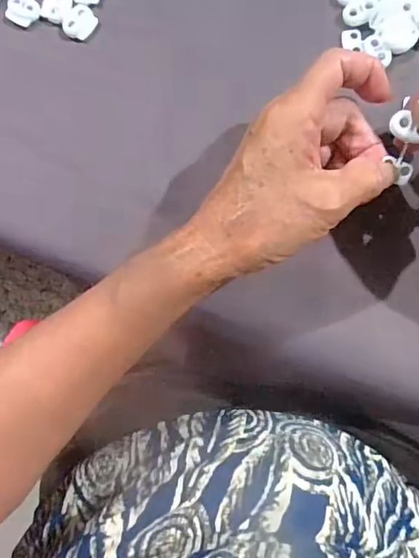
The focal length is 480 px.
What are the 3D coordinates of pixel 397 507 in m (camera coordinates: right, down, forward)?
(0.111, 0.135, 0.282)

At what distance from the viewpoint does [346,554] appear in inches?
9.83

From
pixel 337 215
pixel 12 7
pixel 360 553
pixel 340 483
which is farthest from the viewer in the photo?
pixel 12 7

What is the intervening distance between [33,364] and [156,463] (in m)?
0.119

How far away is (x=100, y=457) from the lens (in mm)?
326

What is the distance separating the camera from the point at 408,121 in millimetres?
252

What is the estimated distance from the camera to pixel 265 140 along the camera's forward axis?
0.228 meters

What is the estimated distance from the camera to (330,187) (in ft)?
0.733

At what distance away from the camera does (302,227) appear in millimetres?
225

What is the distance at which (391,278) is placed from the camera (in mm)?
290

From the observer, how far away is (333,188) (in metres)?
0.223

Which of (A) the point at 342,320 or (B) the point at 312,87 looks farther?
(A) the point at 342,320

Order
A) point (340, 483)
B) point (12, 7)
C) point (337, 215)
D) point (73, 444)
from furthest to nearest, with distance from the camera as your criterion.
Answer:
point (73, 444) → point (12, 7) → point (340, 483) → point (337, 215)

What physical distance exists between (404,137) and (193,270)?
13.6 centimetres

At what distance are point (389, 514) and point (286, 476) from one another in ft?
0.206

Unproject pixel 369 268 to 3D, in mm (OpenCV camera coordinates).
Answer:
(97, -7, 290)

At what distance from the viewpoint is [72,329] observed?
0.775 feet

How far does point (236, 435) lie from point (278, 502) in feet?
0.181

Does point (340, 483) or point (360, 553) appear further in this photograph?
point (340, 483)

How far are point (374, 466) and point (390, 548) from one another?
2.25 inches

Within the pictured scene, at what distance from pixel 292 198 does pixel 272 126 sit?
1.43 inches

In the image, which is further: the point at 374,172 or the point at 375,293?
the point at 375,293

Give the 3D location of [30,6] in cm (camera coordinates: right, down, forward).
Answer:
(-11.7, -17.9, 31.8)
